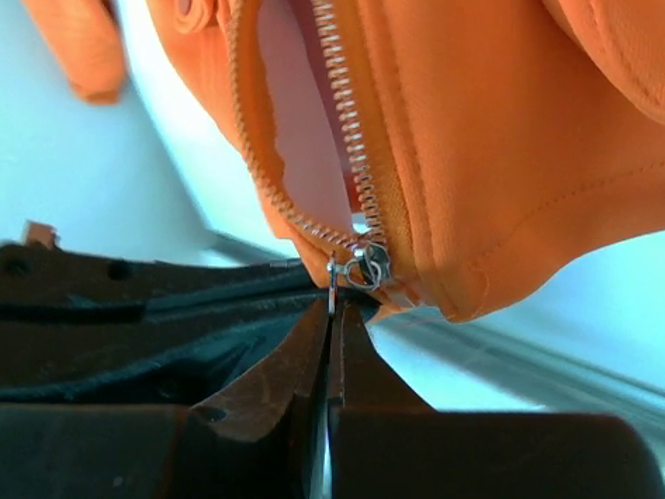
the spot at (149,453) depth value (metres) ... 0.03
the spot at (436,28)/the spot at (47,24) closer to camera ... spot at (436,28)
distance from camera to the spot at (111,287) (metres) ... 0.18
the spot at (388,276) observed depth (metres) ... 0.14
